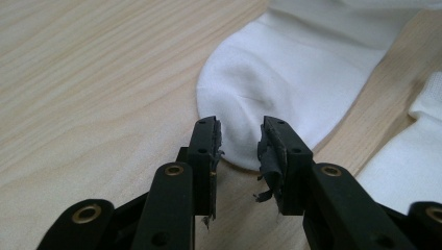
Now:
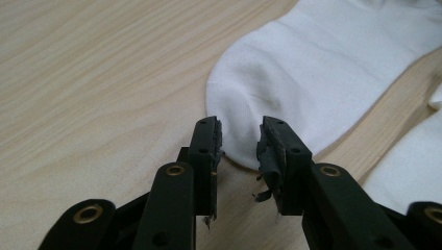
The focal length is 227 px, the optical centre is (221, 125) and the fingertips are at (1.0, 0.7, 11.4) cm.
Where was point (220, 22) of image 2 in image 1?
[202, 28]
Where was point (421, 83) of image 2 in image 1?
[402, 92]
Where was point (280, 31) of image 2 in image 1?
[262, 31]
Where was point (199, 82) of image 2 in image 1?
[186, 88]
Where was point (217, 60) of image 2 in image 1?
[203, 65]
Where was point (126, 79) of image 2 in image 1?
[109, 86]
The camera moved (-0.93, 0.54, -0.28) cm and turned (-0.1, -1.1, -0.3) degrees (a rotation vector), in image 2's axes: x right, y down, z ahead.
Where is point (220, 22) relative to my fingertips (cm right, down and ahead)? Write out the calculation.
In image 1: (202, 28)
Lens distortion: small
With the camera's turn undone = (202, 28) rotated by (0.1, 1.1, 0.3) degrees = (207, 28)
Parallax in x = 207 - 220 = -13 px
Pixels from centre = 207 - 221 = -14 px
Depth = (focal length * move right - pixels from centre * move ahead) / parallax = (227 * (-0.93) - (-14) * (-0.28)) / (-13) = (-211.11 - 3.92) / (-13) = -215.03 / (-13) = 16.5 cm
Right of the camera = (x - centre x) * depth / focal length = (220 - 221) * 16.5 / 227 = -0.1 cm
Down from the camera = (y - centre y) * depth / focal length = (22 - 125) * 16.5 / 227 = -7.5 cm
Offset = (right, down, depth) - fingertips = (-0.1, -7.5, 16.5) - (1.0, 0.7, 11.4) = (-1.1, -8.2, 5.1) cm
Between the fingers? no
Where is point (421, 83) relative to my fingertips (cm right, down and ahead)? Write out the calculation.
In image 1: (402, 92)
Lens distortion: small
With the camera's turn undone = (402, 92) rotated by (0.1, 1.1, 0.3) degrees = (409, 92)
Parallax in x = 409 - 421 = -12 px
Pixels from centre = 409 - 221 = 188 px
Depth = (focal length * move right - pixels from centre * move ahead) / parallax = (227 * (-0.93) - 188 * (-0.28)) / (-12) = (-211.11 - (-52.64)) / (-12) = -158.47 / (-12) = 13.2 cm
Right of the camera: about 11.8 cm
Down from the camera: about -2.4 cm
Offset = (right, down, depth) - fingertips = (11.8, -2.4, 13.2) - (1.0, 0.7, 11.4) = (10.8, -3.1, 1.8) cm
Between the fingers? no
